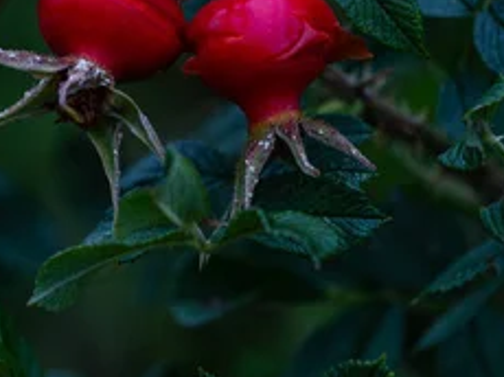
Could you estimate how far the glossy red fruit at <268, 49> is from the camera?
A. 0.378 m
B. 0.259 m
A
